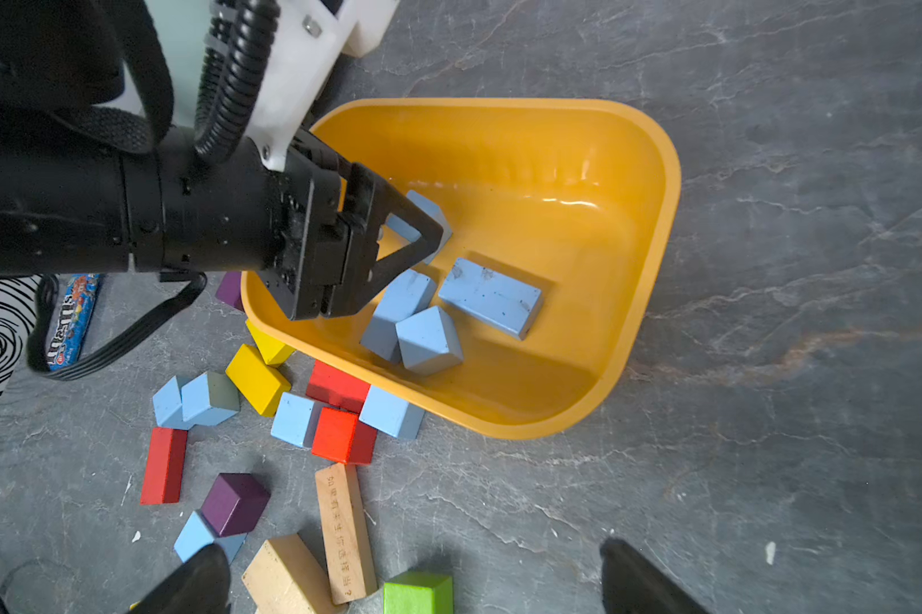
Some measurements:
In a Ken Burns effect going from the green cube at (419, 613) to the yellow block at (262, 384), does the view drift right or left? -> left
To shift a zoomed-in viewing window from the yellow block at (262, 384) over to the blue building block at (480, 291), would the window move right or left? -> right
